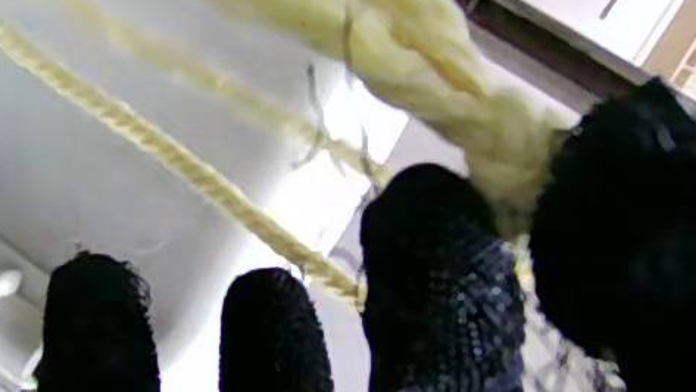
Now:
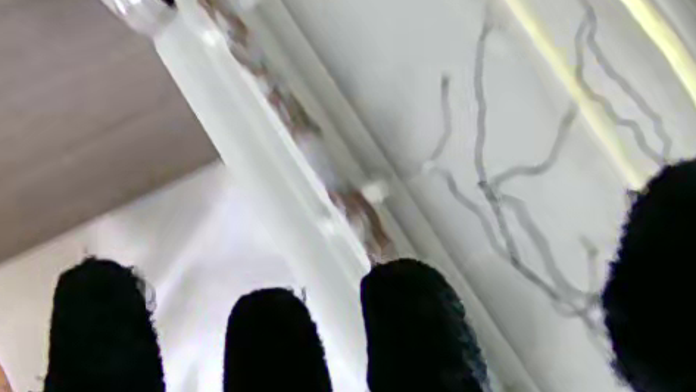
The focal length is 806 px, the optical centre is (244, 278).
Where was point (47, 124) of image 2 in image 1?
out of view
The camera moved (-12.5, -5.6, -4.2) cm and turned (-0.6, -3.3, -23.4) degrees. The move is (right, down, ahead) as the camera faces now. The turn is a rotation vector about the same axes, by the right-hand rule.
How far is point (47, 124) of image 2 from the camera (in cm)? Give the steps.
Same point in image 1: out of view, so can't triangulate
Estimated depth ≈ 48.1 cm
